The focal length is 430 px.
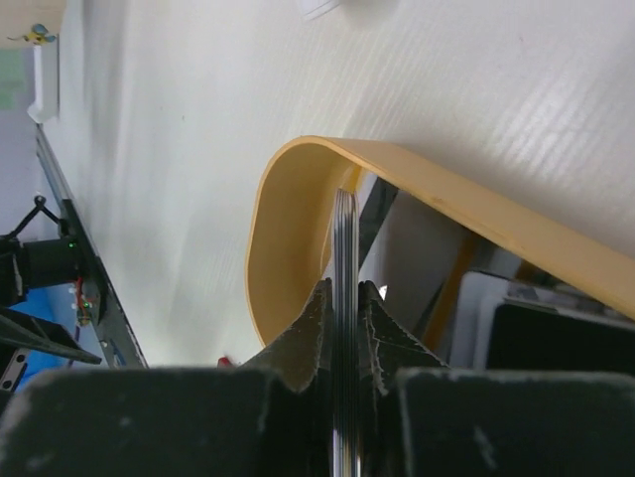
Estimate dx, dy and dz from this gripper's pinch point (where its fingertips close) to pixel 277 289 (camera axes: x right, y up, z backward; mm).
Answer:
(-29, -7, -58)

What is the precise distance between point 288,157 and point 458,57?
0.07 meters

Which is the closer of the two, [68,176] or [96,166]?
[96,166]

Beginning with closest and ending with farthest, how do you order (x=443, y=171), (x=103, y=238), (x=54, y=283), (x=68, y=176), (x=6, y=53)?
(x=443, y=171)
(x=6, y=53)
(x=103, y=238)
(x=54, y=283)
(x=68, y=176)

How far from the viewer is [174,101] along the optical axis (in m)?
0.34

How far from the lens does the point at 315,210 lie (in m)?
0.20

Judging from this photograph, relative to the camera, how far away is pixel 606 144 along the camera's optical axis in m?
0.12

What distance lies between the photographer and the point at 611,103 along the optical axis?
0.379 feet

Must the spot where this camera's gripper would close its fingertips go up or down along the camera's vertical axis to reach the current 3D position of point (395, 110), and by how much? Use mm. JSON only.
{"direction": "up", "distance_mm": 70}

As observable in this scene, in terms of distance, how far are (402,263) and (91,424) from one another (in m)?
0.14

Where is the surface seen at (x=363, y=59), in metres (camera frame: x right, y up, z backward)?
(0.021, 0.078, -0.186)

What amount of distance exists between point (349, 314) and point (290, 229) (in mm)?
96

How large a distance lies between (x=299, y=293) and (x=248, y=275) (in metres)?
0.03

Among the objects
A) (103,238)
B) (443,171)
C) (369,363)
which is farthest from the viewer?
(103,238)

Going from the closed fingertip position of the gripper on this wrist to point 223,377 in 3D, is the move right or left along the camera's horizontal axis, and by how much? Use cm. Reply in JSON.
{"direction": "left", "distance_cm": 1.8}

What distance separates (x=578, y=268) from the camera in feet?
0.31

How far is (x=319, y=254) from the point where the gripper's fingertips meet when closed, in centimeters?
6.4

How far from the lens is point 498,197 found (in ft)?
0.46

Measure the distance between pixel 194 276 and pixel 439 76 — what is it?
258 mm

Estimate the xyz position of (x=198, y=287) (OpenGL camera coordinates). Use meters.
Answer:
(-0.093, -0.039, -0.348)

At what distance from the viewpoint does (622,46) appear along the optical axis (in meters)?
0.11

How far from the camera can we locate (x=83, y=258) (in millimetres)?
595

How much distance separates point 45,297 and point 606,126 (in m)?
1.04

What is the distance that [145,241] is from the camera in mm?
433

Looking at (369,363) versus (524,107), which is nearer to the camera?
(369,363)

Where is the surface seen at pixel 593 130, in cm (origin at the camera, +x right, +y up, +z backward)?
(8.2, 3.2, -12.0)

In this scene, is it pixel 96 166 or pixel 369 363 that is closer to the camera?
pixel 369 363
